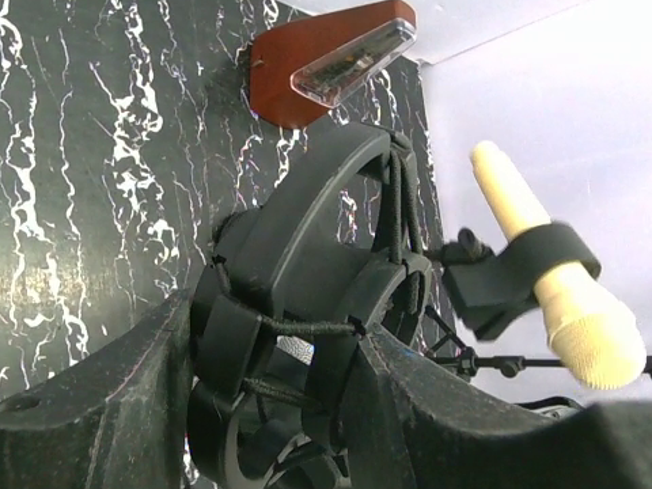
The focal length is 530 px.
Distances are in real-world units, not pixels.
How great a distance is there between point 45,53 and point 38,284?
0.689 ft

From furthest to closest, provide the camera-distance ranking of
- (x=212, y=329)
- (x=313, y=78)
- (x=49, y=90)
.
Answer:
(x=313, y=78), (x=49, y=90), (x=212, y=329)

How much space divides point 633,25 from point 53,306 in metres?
0.864

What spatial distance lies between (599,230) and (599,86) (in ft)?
0.717

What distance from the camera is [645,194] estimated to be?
802 millimetres

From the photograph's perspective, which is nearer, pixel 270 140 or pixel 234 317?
pixel 234 317

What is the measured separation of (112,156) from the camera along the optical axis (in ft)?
1.621

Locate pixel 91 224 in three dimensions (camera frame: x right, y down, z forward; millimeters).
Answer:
(-214, -18, 468)

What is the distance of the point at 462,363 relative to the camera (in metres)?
0.776

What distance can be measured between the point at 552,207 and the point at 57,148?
735mm

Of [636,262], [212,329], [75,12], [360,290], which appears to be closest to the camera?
[212,329]

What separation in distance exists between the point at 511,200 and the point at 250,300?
12.47 inches

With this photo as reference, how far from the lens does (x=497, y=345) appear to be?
929mm

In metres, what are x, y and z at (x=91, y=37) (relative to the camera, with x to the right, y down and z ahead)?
(-0.227, -0.202, 0.494)

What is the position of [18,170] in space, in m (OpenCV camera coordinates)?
(-0.260, -0.063, 0.424)

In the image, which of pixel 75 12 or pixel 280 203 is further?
pixel 75 12

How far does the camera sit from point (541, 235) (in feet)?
1.259

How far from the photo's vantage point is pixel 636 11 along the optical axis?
31.99 inches

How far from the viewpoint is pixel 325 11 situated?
768mm

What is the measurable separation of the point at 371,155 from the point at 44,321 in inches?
15.48

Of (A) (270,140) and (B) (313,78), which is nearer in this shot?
(B) (313,78)

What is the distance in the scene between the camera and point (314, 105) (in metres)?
0.649

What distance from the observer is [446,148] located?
3.272 feet
